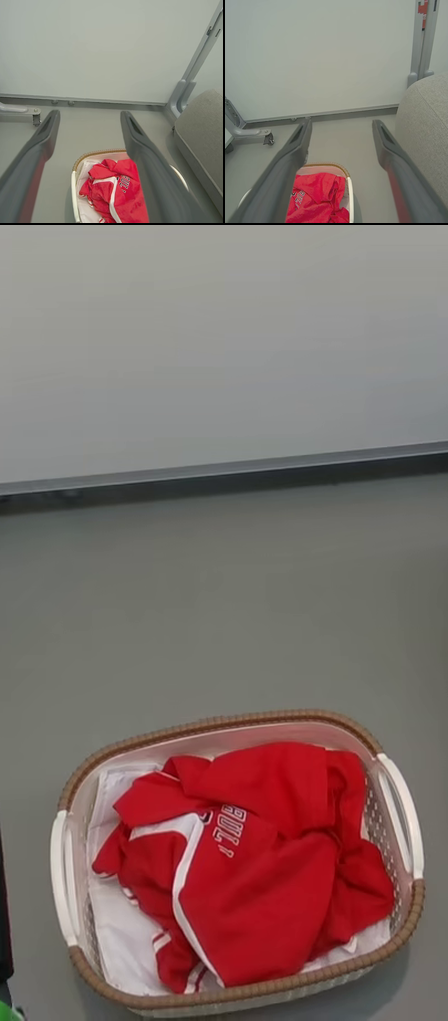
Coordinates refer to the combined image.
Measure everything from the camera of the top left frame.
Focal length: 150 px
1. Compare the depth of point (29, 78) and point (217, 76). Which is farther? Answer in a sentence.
In this photo, of point (29, 78) and point (217, 76), the more distant one is point (217, 76).
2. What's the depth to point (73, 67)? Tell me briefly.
The z-distance from the camera to point (73, 67) is 0.716 m.
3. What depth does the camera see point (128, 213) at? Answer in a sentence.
The distance from the camera to point (128, 213) comes out to 0.371 m.
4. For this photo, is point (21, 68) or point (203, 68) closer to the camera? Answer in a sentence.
Of point (21, 68) and point (203, 68), the one in front from the camera's view is point (21, 68).
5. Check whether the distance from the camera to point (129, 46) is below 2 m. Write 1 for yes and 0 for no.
1
